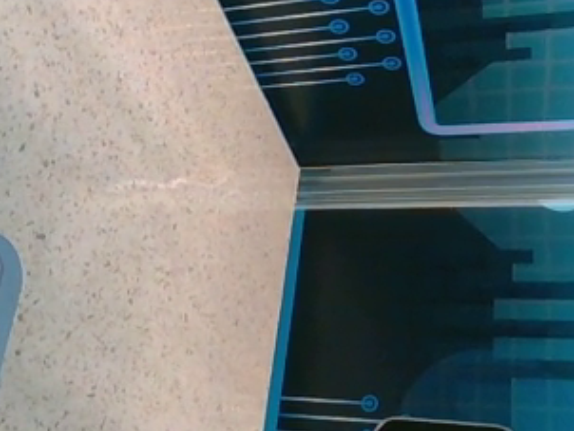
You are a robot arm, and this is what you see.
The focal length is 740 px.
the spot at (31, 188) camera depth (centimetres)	38
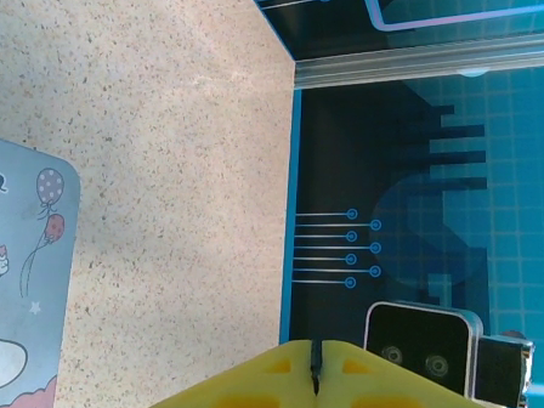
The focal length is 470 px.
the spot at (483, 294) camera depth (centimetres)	67
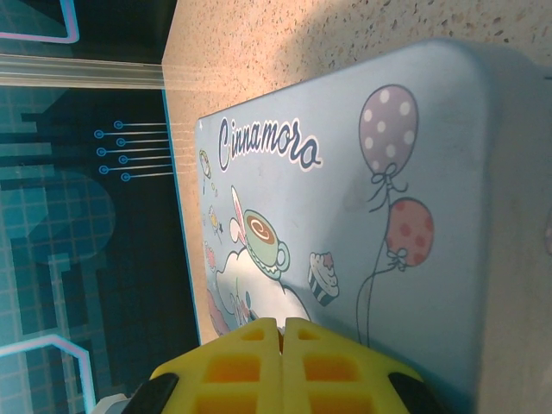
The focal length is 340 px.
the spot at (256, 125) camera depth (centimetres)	11
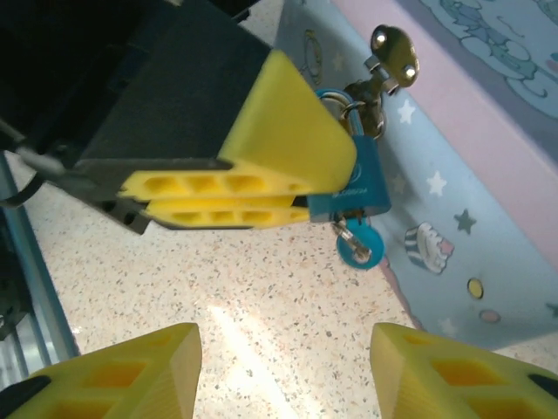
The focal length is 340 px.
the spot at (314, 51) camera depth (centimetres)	14
